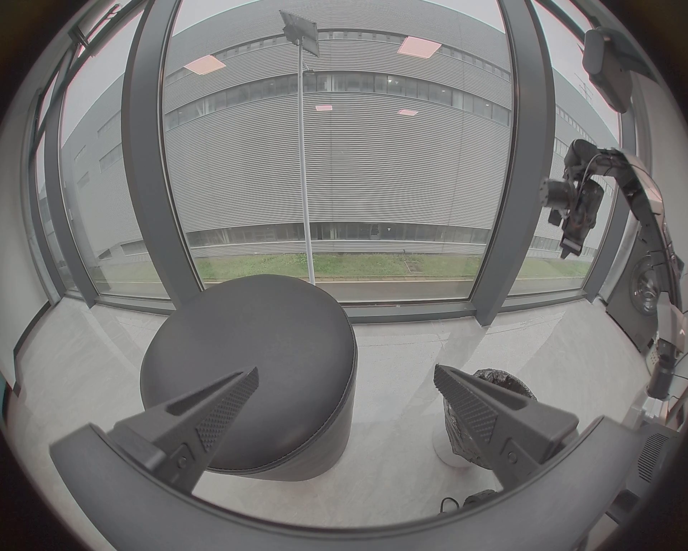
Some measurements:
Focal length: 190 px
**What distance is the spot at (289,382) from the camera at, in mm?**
Roughly 181 millimetres

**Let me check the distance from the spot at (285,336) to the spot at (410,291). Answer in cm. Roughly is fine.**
Roughly 72 centimetres

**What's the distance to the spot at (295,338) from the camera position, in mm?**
Roughly 235 millimetres

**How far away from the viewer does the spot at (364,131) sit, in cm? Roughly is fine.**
Roughly 50 centimetres

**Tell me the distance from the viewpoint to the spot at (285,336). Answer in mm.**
Roughly 238 millimetres

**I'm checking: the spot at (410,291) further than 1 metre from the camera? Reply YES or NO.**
NO

